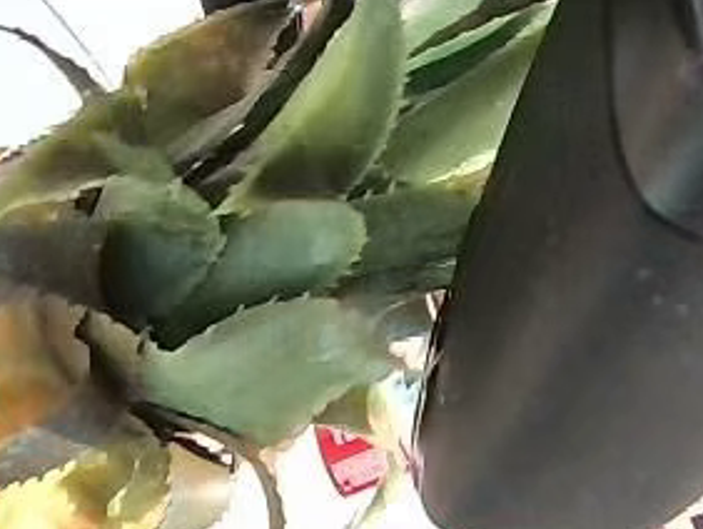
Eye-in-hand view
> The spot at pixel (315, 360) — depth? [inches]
The spot at pixel (315, 360) sits about 4 inches away.
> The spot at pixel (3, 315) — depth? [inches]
The spot at pixel (3, 315) sits about 4 inches away.
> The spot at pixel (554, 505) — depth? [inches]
The spot at pixel (554, 505) sits about 3 inches away.
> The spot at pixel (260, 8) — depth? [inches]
The spot at pixel (260, 8) sits about 4 inches away.
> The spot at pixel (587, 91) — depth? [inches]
The spot at pixel (587, 91) sits about 2 inches away.
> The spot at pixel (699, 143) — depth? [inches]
The spot at pixel (699, 143) sits about 2 inches away.
